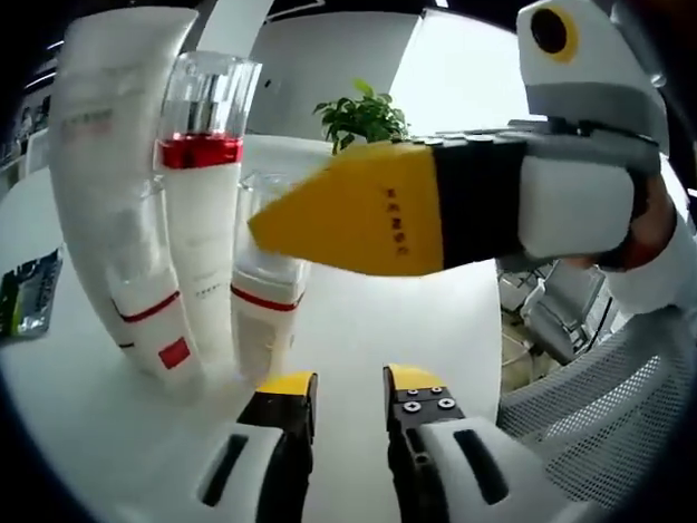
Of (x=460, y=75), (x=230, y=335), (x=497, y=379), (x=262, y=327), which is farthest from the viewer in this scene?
(x=460, y=75)

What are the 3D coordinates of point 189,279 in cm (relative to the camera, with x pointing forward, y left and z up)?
(9.5, 7.7, -0.9)

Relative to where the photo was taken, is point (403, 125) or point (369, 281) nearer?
point (369, 281)

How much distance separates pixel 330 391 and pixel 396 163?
14.5cm

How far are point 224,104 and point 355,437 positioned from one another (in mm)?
187

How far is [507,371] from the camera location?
1167 millimetres

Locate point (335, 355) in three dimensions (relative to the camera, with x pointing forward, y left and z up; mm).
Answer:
(165, 10, -69)

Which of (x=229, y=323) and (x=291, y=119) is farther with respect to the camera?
(x=291, y=119)

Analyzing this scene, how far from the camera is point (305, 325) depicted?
0.18 metres

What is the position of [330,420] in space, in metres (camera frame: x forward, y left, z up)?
(0.120, 0.011, -0.098)

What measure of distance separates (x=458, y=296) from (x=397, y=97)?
96.31 inches

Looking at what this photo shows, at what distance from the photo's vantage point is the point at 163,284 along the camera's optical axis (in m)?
0.06

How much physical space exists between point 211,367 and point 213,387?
1.5cm

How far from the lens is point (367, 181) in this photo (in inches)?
1.63

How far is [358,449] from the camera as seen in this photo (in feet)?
0.35

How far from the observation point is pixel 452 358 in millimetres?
192

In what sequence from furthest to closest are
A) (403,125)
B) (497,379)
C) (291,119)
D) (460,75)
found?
(291,119) > (460,75) > (403,125) > (497,379)

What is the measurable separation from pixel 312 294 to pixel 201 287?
11.7 cm

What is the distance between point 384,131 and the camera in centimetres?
77.1

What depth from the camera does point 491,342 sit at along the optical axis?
22.5 cm

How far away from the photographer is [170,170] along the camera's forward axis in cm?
6.6

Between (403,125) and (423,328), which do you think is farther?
(403,125)

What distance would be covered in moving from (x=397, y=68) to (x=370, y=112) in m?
1.83
